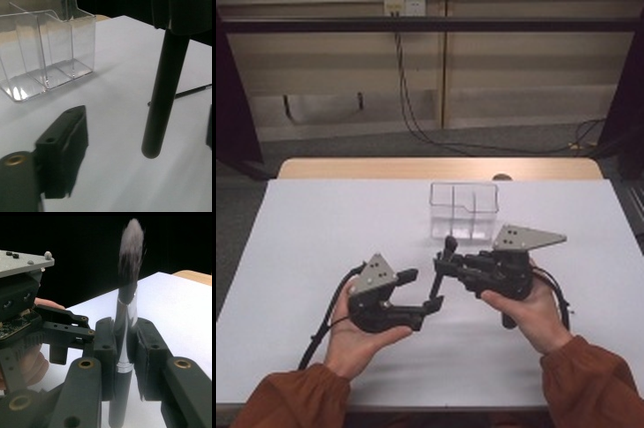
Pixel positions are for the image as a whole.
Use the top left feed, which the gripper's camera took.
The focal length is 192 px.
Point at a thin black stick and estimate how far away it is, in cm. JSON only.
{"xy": [189, 93], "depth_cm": 29.3}
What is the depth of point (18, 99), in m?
0.23
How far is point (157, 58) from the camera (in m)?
0.38
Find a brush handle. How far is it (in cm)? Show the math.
Location: (162, 102)
Edge pixels: (152, 93), (174, 98)
Size in the image = sqrt((174 - 152)^2 + (98 - 93)^2) = 23 px
Physical size: about 1.1 cm
Depth = focal length * physical size / size in the image = 192 * 1.1 / 23 = 9.2 cm
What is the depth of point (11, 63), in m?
0.20
